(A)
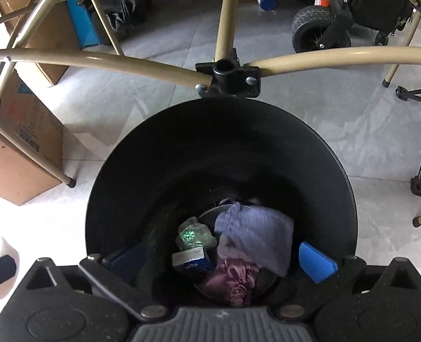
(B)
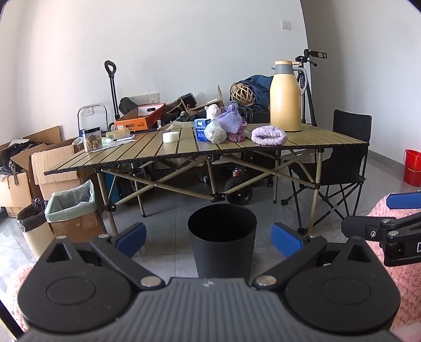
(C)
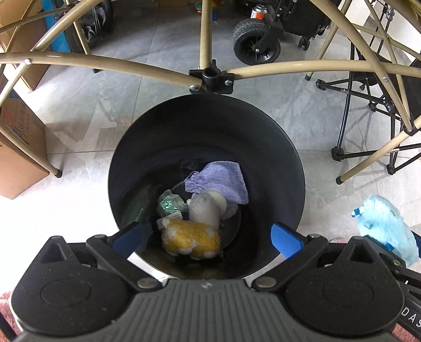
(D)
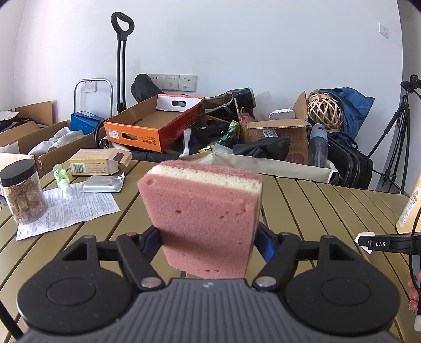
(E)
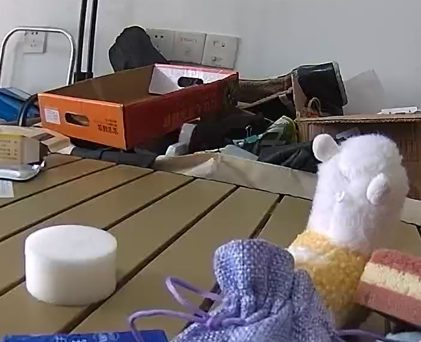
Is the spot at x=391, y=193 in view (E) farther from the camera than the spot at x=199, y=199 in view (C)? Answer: no
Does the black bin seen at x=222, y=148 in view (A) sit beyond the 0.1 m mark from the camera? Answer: yes
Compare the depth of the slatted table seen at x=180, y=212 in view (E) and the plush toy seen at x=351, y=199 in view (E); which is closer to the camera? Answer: the plush toy
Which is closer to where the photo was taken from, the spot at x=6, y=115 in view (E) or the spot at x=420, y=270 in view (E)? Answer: the spot at x=420, y=270 in view (E)
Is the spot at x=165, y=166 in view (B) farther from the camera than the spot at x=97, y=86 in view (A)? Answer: yes
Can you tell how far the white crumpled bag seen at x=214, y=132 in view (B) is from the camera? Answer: 0.575 m
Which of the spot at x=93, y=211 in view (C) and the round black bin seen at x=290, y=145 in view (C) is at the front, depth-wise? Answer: the round black bin seen at x=290, y=145 in view (C)
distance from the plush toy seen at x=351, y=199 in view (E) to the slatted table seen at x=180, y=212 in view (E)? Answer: 0.252 m
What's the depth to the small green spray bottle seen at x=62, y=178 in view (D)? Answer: 0.337 m
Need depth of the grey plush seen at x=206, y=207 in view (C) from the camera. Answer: 0.356 m
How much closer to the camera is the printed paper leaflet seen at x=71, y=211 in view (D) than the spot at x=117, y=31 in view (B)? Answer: 0.921 m
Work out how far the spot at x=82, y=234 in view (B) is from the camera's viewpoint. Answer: 0.620 m
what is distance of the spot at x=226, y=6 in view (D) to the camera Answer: 0.726 m
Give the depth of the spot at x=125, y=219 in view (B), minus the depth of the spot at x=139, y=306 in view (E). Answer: 0.864 m
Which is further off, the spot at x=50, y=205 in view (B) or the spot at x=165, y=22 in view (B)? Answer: the spot at x=165, y=22 in view (B)
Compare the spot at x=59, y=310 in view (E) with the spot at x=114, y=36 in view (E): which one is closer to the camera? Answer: the spot at x=59, y=310 in view (E)
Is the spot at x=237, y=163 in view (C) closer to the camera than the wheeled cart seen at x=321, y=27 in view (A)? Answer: yes
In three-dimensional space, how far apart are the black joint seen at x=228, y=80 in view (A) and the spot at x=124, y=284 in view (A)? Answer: 0.148 m
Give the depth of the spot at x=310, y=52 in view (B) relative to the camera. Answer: 1.169 m
